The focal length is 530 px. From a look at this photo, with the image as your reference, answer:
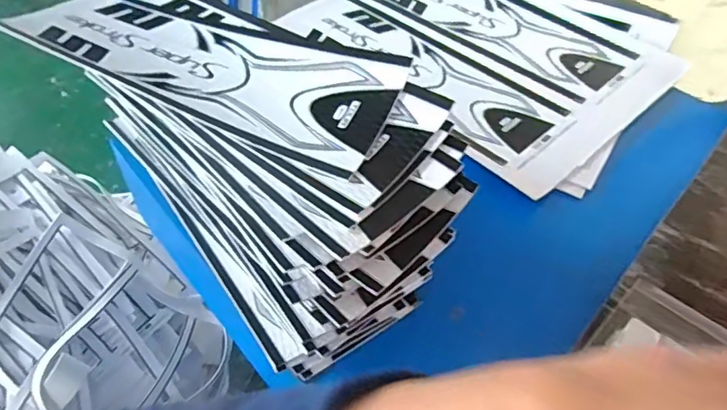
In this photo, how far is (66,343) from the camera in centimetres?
56.0

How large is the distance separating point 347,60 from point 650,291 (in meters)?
0.224

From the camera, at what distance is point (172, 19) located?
0.385 m

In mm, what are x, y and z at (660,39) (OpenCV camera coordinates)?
(277, -154, 555)

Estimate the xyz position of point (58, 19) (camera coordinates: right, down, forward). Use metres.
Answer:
(-0.216, -0.130, 0.362)

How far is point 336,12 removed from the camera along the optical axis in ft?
1.869

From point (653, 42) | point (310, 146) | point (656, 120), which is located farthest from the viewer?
point (653, 42)

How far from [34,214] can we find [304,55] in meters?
0.500

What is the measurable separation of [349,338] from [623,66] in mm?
380

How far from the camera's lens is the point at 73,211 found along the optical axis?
0.692 m

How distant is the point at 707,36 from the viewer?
3.183 ft

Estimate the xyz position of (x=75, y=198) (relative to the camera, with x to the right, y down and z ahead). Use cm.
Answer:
(-40.9, -1.0, 71.1)

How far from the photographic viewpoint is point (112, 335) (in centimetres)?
61.4

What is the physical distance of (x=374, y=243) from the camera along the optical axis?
0.269 meters

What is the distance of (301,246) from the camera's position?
0.891 ft

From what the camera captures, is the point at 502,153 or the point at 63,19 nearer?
the point at 63,19

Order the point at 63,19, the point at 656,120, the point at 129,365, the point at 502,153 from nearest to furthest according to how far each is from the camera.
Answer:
the point at 63,19 → the point at 502,153 → the point at 656,120 → the point at 129,365

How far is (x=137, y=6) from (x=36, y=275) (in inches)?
14.97

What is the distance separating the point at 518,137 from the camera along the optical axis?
459 millimetres

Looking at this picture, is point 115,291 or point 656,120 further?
point 115,291

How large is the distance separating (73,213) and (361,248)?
58.0 cm

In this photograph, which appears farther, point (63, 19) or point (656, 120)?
point (656, 120)

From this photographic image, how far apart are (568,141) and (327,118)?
230 millimetres
